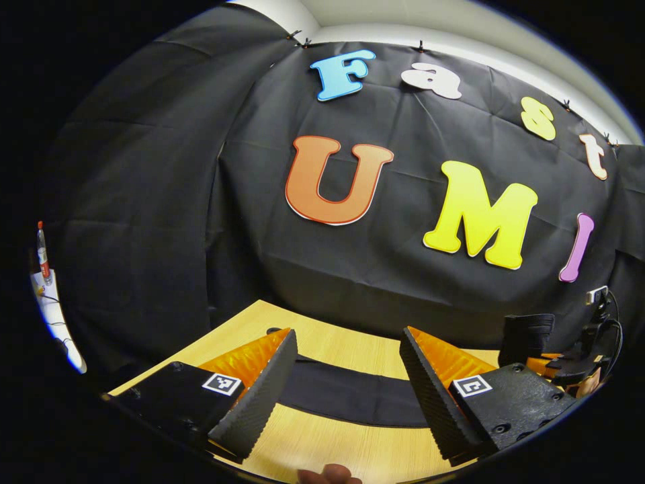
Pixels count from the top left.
For this photo, is the point at column 252, row 349 or the point at column 228, row 102 closer to the camera?

the point at column 252, row 349

Is it the point at column 380, row 322 or the point at column 242, row 273 that's closer to the camera?

the point at column 380, row 322

Estimate the distance between the camera and the point at column 485, row 335. Give it in centimeters.

50.1 cm

depth of the point at column 232, row 247
Give it in centimeters.

72.6 cm

Are the camera and the point at column 246, row 150 more than 30 cm apart?

yes

Calculate the distance from the point at column 242, row 273 to the point at column 380, row 322. Give it in centimeters.

50.8 cm

